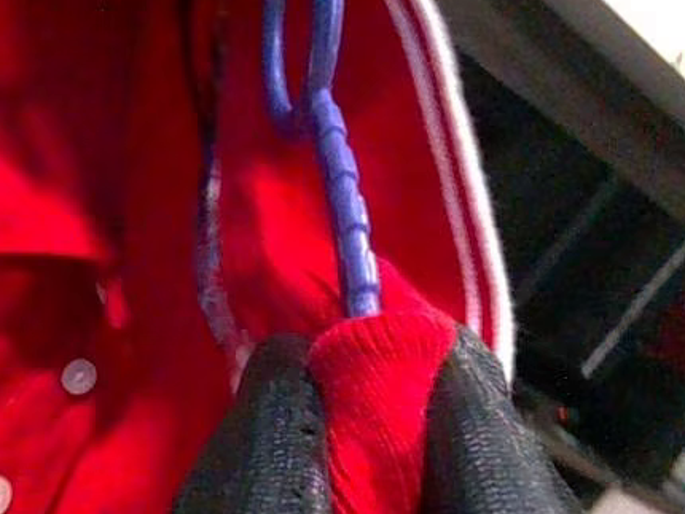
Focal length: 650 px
From the lens, the spot at x=23, y=408 is about 7 inches away.
The vector from the spot at x=435, y=253 to the spot at x=287, y=384 has a length of 2 inches.
Of the spot at x=15, y=304 and the spot at x=324, y=27, the one in front from the camera's view is the spot at x=324, y=27.
From the viewpoint of this photo, the spot at x=287, y=384 is 3 inches away.
Relative to the camera, the spot at x=435, y=253 sits at a depth of 4 inches.
